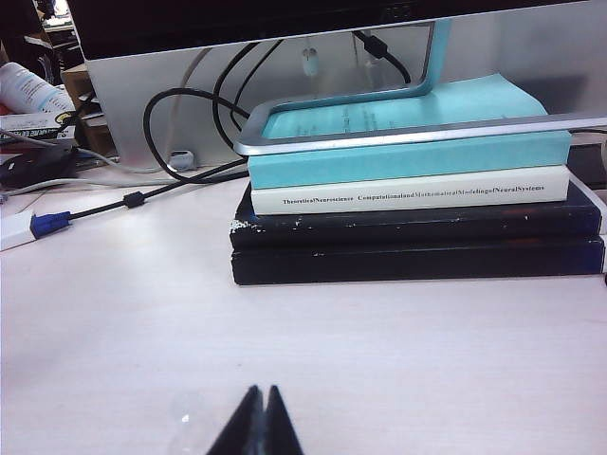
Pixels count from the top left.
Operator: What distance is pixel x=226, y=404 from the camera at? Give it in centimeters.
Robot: About 26.6 cm.
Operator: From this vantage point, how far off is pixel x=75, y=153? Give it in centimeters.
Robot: About 56.4 cm.
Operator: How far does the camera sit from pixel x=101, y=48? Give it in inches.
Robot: About 13.7 in.
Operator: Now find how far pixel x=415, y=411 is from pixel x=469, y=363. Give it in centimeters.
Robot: About 4.9 cm.
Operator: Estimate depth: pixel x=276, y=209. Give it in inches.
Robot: About 13.9 in.
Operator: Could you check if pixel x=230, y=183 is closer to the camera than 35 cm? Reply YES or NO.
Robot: NO.
